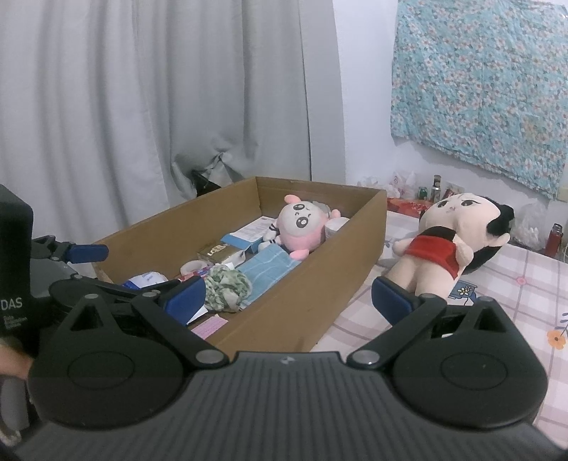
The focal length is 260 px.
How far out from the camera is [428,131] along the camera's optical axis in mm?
1480

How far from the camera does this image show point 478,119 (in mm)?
1216

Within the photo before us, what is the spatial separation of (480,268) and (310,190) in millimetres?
320

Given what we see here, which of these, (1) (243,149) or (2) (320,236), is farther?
(1) (243,149)

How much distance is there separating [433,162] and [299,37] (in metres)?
1.172

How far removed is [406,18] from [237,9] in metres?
1.075

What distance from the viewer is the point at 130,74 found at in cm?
91.3

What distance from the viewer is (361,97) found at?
140.3cm

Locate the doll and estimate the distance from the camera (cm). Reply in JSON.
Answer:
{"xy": [447, 244], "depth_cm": 29.0}

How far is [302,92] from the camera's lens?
149.1cm

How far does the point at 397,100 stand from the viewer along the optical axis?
1557mm

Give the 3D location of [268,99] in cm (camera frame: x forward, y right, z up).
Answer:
(139.8, -12.7, 66.5)

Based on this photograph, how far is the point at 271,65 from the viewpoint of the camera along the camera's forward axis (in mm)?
1346

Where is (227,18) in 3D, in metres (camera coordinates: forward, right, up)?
(1.187, -0.371, 1.148)

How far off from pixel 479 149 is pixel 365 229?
1.470 metres

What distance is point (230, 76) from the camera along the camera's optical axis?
1.326 metres

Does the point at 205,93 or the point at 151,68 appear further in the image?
the point at 205,93

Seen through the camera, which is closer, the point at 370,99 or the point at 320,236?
the point at 320,236
